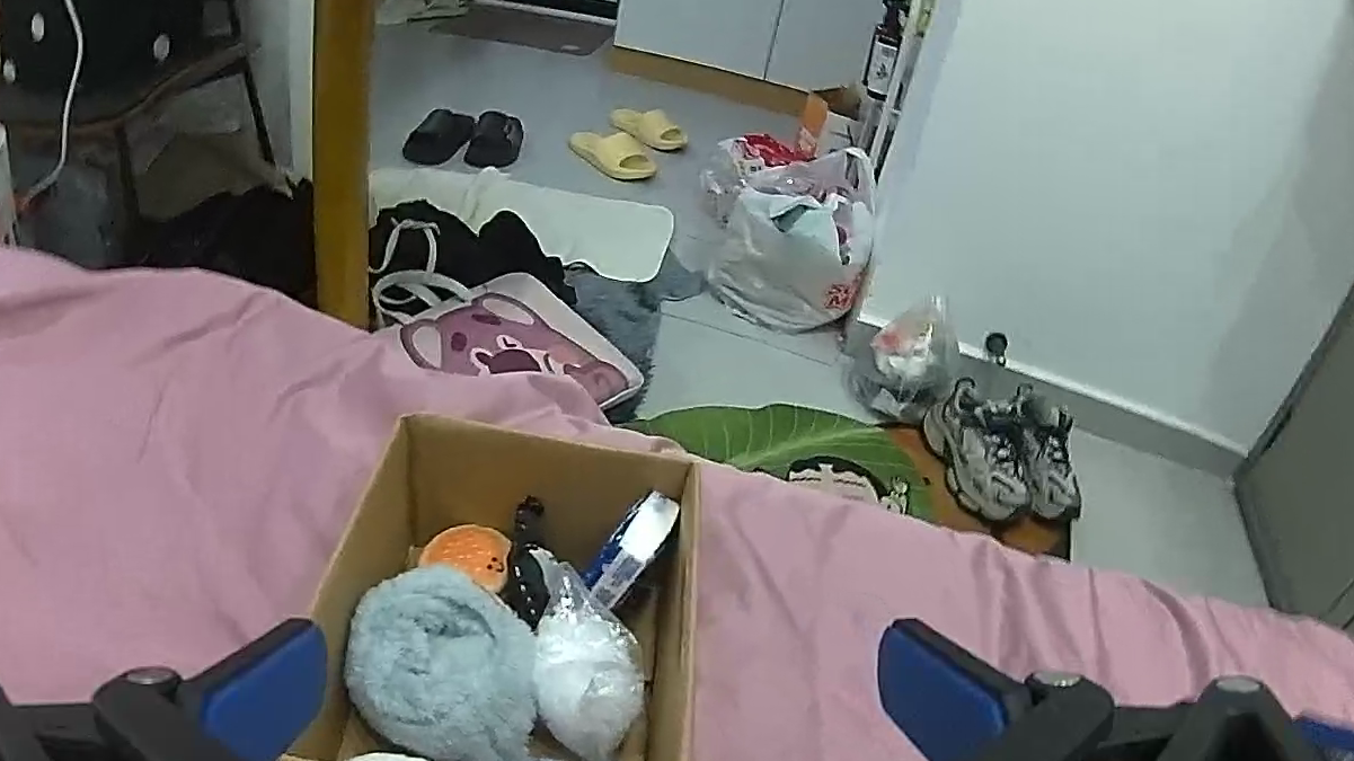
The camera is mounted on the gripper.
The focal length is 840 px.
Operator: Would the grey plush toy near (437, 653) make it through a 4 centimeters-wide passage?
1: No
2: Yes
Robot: 1
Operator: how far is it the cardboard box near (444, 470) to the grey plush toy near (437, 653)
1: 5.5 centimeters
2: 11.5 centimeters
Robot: 2
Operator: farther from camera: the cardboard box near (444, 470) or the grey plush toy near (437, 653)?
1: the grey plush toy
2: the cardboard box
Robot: 2
